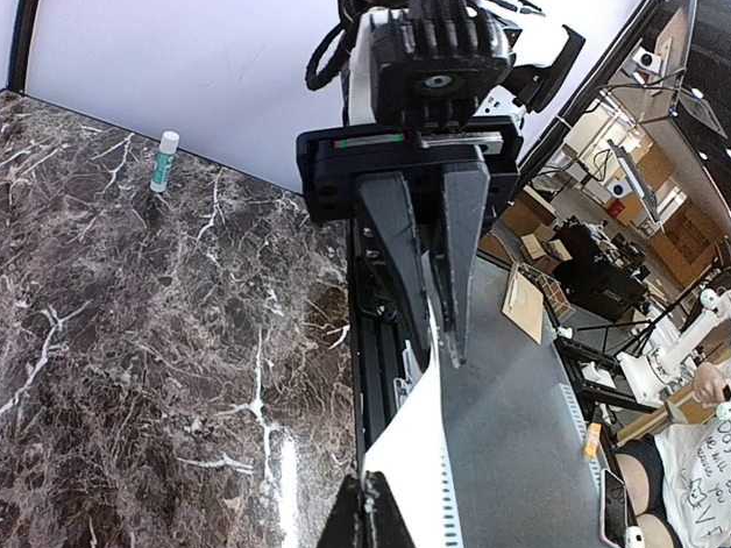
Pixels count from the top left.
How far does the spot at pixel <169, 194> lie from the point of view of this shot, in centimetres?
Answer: 51.8 centimetres.
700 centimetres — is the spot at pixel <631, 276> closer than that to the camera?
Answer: Yes.
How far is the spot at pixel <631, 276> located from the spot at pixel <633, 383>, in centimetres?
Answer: 290.3 centimetres.
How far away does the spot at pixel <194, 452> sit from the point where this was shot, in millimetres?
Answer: 308 millimetres.
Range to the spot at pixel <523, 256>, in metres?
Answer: 3.374 metres.
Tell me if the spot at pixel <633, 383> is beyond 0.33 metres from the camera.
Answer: Yes.
